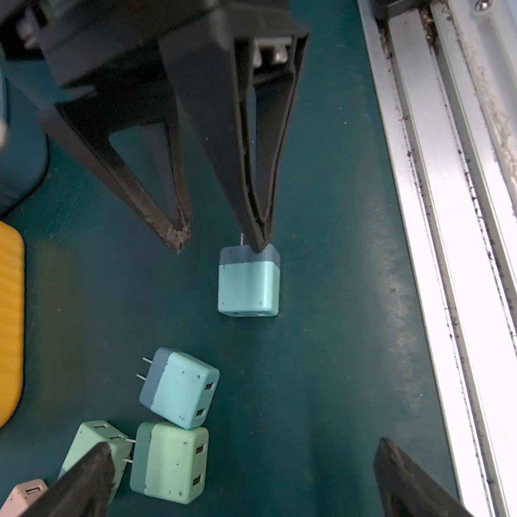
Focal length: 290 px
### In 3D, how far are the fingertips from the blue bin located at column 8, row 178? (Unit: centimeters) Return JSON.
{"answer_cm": 39.4}

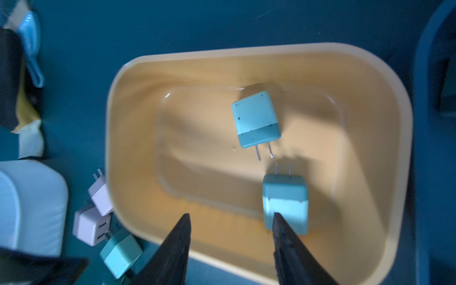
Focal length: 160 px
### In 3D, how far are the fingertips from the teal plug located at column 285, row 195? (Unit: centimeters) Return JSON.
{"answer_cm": 7.3}

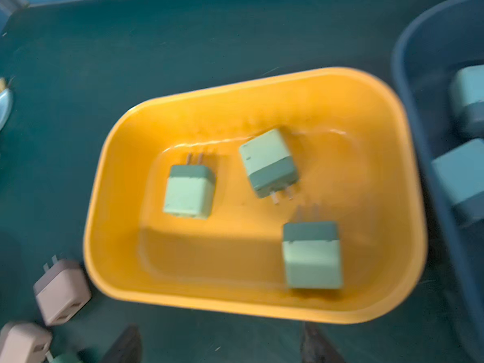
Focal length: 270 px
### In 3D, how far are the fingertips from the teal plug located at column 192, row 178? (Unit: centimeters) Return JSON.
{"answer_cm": 17.6}

